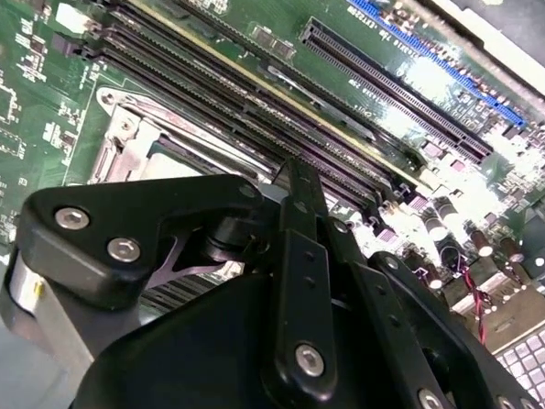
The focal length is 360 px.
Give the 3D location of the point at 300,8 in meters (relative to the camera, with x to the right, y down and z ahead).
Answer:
(0.011, -0.072, 0.133)

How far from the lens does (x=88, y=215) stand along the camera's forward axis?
0.076 metres

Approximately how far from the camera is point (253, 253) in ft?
0.370

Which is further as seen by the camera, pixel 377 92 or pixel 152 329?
pixel 377 92

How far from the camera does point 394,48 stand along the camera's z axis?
13.8 cm

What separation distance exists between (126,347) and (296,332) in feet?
0.098

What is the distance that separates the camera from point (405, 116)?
0.493ft

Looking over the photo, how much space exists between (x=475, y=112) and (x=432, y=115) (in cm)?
2.3

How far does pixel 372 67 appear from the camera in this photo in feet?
0.446

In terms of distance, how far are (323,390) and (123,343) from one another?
0.114 feet

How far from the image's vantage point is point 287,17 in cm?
13.5

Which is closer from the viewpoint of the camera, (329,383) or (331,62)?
(329,383)

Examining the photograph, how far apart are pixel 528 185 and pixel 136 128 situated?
0.588ft

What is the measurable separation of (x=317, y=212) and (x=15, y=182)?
0.527ft

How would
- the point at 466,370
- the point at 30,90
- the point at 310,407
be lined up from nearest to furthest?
1. the point at 310,407
2. the point at 466,370
3. the point at 30,90

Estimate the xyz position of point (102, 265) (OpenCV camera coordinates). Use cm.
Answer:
(-3.2, 1.1, 6.8)

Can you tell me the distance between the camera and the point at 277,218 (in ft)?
0.377

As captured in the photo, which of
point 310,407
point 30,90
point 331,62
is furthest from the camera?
point 30,90

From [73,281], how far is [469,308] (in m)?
0.186

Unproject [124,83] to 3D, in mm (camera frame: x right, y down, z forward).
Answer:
(-64, -52, 154)

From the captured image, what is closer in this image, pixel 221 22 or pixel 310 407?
pixel 310 407

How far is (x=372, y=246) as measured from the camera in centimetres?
18.9

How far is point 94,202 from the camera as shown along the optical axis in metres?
0.080
